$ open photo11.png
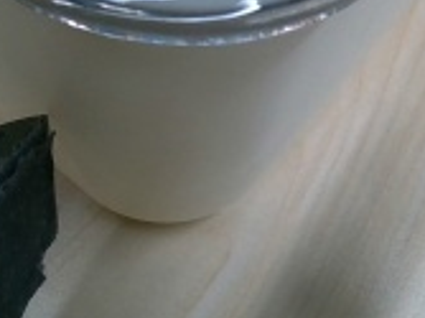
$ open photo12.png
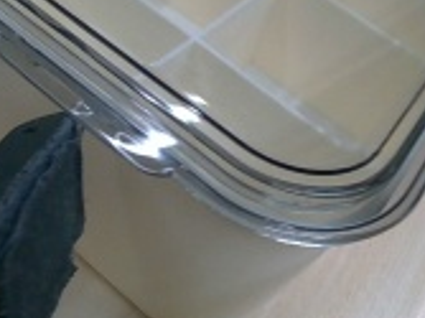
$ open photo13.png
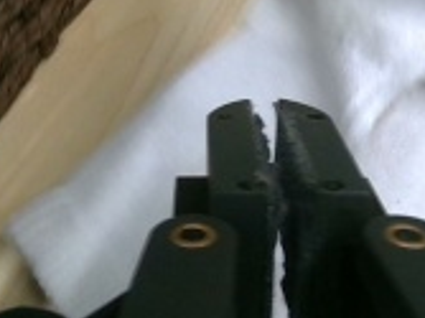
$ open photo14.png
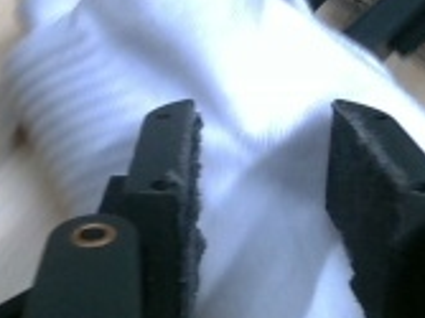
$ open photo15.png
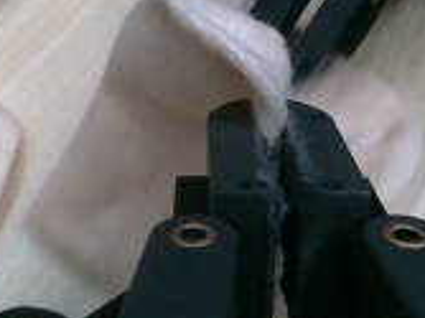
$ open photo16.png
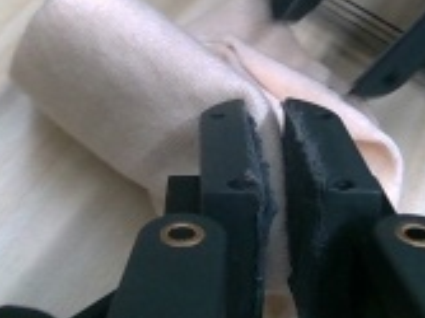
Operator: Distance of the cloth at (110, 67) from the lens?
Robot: ~0.099 m
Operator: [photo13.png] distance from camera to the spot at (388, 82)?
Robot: ~0.165 m
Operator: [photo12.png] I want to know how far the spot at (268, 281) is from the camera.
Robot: ~0.139 m
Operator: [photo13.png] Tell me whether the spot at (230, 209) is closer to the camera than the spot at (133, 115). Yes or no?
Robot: yes
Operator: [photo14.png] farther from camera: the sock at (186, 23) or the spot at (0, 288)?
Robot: the spot at (0, 288)
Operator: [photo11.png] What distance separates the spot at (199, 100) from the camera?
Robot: ~0.088 m
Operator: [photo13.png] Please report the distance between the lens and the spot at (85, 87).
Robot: ~0.180 m
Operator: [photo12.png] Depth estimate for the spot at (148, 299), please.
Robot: ~0.155 m
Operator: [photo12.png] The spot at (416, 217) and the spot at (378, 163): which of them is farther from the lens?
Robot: the spot at (416, 217)
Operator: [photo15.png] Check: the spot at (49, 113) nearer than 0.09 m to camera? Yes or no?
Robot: no
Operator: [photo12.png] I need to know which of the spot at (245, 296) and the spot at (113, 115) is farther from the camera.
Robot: the spot at (245, 296)
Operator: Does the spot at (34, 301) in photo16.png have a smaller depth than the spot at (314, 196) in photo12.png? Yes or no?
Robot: no
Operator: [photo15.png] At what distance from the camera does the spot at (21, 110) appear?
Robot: ~0.175 m
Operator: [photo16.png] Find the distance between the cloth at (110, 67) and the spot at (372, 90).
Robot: ~0.074 m
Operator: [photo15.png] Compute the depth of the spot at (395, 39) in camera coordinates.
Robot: ~0.196 m
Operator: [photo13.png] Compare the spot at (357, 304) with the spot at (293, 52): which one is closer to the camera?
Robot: the spot at (357, 304)
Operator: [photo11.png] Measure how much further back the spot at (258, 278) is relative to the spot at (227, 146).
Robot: ~0.032 m
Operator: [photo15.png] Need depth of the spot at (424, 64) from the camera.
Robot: ~0.191 m
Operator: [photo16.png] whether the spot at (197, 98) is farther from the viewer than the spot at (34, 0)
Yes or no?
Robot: no
